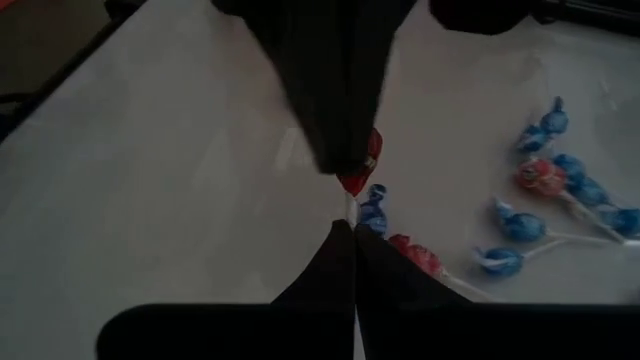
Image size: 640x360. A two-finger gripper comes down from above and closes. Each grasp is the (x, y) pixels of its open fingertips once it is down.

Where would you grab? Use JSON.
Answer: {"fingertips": [[482, 225], [550, 231]]}

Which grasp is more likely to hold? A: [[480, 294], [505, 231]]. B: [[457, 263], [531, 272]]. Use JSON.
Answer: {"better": "B", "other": "blocked"}

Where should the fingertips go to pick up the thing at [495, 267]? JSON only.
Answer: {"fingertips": [[492, 239], [497, 295]]}

